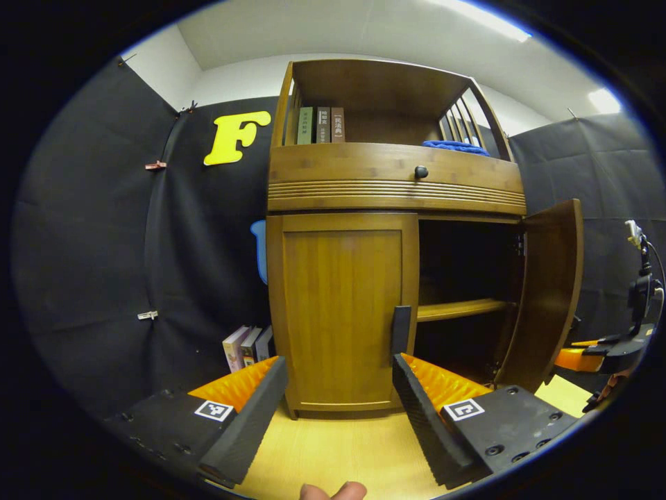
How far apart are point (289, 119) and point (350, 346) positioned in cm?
64.0

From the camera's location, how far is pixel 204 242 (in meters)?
0.79

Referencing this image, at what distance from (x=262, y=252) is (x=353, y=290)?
1.683 ft

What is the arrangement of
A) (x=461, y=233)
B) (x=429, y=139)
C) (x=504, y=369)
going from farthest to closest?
(x=429, y=139) → (x=461, y=233) → (x=504, y=369)

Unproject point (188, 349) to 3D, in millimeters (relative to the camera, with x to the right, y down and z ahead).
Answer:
(-684, 524, 779)

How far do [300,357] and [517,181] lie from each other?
648 mm

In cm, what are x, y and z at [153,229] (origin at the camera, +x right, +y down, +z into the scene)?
(-77.4, -10.4, 72.2)

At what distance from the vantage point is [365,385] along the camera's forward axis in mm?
407

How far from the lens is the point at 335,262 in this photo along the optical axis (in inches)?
15.55

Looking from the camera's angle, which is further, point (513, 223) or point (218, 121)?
point (218, 121)

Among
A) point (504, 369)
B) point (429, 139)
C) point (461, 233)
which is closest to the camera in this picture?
point (504, 369)

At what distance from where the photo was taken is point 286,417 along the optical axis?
1.478 ft

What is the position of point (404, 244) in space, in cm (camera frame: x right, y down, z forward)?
(12.9, -1.2, 38.7)

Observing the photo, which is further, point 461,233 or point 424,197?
point 461,233

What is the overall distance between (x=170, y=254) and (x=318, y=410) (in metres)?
0.86

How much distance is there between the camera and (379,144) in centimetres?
38.2

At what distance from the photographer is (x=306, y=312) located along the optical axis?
1.311ft

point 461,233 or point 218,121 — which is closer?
point 461,233

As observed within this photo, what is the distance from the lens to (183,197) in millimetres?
766

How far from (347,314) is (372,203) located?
0.24 metres

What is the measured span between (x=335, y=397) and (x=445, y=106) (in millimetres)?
1137

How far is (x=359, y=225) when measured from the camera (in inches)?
15.22

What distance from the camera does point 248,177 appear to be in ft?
2.63
